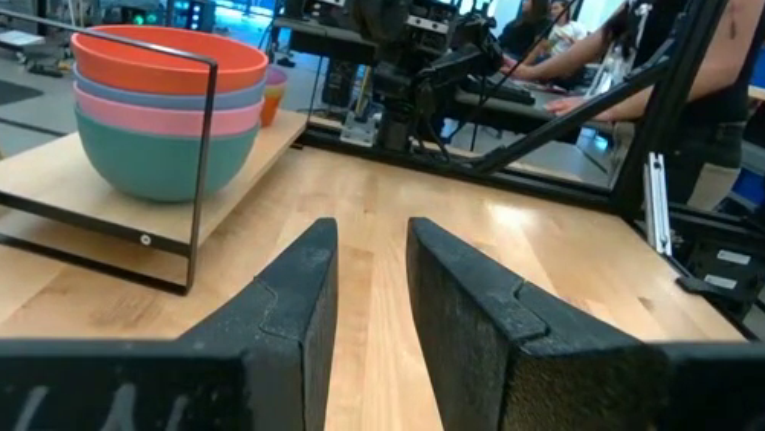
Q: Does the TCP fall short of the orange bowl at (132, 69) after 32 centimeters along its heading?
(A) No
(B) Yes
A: (A) No
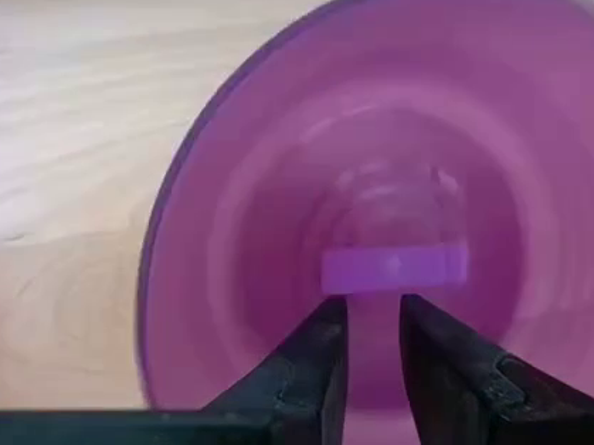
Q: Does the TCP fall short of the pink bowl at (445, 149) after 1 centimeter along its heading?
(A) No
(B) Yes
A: (B) Yes
